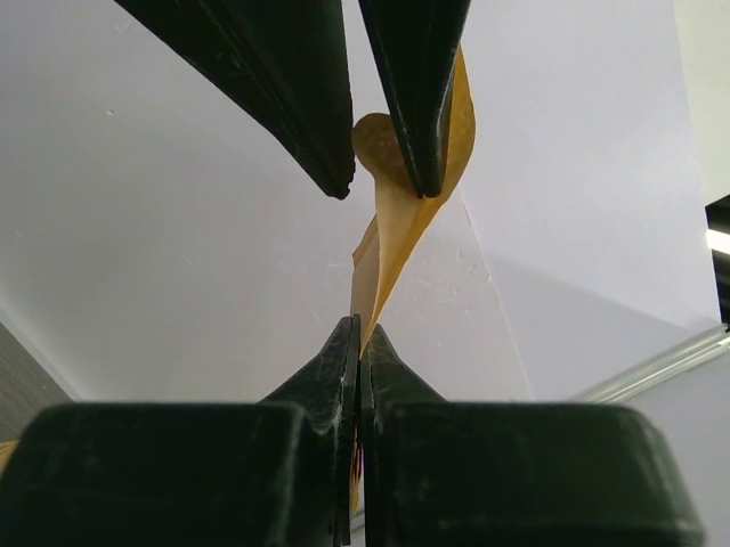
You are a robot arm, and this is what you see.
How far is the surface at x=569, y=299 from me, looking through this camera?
0.697 metres

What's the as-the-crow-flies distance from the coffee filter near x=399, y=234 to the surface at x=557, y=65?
0.556 metres

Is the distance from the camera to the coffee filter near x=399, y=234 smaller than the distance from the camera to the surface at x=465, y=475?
no

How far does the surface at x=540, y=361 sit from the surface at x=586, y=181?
0.294 metres

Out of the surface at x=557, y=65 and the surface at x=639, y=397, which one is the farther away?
the surface at x=639, y=397

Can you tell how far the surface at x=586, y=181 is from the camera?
0.630 metres

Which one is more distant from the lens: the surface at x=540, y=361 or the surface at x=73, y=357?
the surface at x=540, y=361

